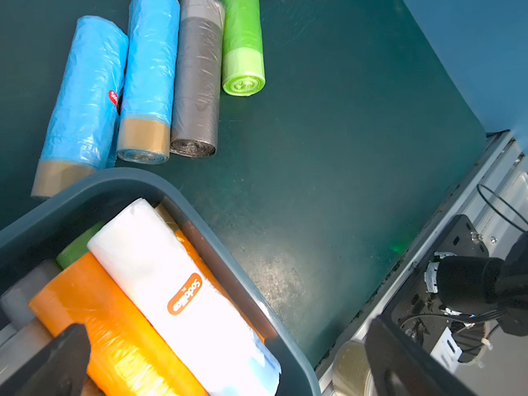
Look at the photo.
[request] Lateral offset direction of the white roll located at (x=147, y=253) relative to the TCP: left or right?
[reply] Left.
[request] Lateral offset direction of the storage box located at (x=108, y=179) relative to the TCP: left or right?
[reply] Left.
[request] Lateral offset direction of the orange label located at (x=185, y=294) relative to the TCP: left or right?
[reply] Left.
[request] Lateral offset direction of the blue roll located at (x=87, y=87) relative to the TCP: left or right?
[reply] Left.
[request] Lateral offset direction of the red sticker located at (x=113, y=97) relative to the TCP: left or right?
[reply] Left.
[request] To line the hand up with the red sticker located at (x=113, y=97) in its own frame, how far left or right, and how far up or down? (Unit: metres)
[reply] The sideways and vertical offset from the gripper's axis to the red sticker located at (x=113, y=97) is 0.09 metres left and 0.03 metres up.
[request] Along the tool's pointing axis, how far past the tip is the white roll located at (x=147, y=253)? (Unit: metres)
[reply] 0.07 metres along the approach axis.
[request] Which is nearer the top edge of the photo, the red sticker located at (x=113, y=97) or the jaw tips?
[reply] The red sticker located at (x=113, y=97) is nearer the top of the photo than the jaw tips.
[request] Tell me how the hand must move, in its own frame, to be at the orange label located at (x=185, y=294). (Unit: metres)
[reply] Shift 0.02 metres left, 0.05 metres down and 0.06 metres forward.
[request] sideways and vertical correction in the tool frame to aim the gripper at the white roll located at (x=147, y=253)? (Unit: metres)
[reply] To center the white roll located at (x=147, y=253) on the tool axis, the gripper moves 0.05 metres left and 0.03 metres down.
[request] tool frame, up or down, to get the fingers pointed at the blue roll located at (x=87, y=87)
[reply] In the gripper's frame, pointing straight at the blue roll located at (x=87, y=87) requires the gripper to move up.
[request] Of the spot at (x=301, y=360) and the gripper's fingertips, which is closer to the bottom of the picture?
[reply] The spot at (x=301, y=360) is nearer the bottom of the picture than the gripper's fingertips.
